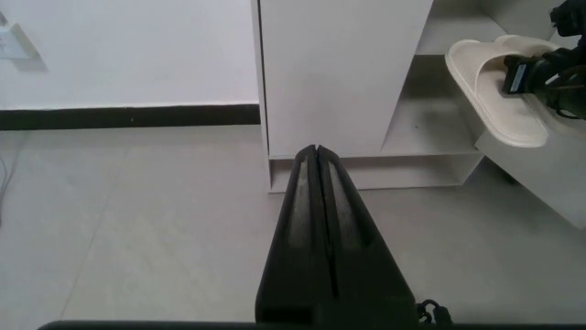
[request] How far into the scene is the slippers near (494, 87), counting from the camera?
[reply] approx. 367 mm
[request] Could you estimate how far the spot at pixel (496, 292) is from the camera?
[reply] approx. 566 mm
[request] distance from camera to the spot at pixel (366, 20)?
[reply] approx. 385 mm
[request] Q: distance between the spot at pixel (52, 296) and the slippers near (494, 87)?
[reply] approx. 789 mm
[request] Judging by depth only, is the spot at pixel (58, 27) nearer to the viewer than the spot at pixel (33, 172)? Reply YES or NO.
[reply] YES
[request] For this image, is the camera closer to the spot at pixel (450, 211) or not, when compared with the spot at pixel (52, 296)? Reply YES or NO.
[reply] NO
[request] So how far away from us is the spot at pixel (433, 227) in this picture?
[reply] approx. 641 mm
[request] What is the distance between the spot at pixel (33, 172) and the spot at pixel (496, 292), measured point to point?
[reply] approx. 1037 mm
